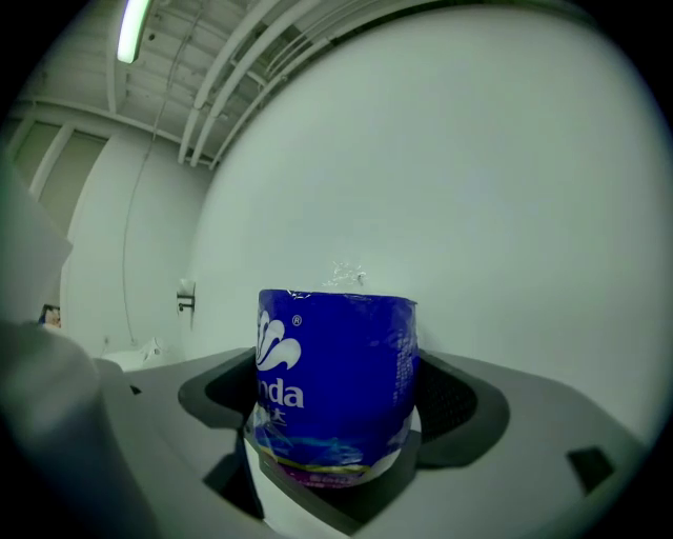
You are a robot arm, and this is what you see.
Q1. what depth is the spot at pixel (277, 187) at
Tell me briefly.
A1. In camera coordinates, the spot at pixel (277, 187) has a depth of 29.6 centimeters.

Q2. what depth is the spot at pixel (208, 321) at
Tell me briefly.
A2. In camera coordinates, the spot at pixel (208, 321) has a depth of 47.5 centimeters.

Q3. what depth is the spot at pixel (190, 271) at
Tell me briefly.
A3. In camera coordinates, the spot at pixel (190, 271) has a depth of 110.5 centimeters.

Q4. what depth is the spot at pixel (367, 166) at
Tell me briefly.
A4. In camera coordinates, the spot at pixel (367, 166) has a depth of 16.9 centimeters.

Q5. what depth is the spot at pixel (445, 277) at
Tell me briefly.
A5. In camera coordinates, the spot at pixel (445, 277) has a depth of 10.8 centimeters.

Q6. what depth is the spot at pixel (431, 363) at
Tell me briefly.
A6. In camera coordinates, the spot at pixel (431, 363) has a depth of 6.1 centimeters.

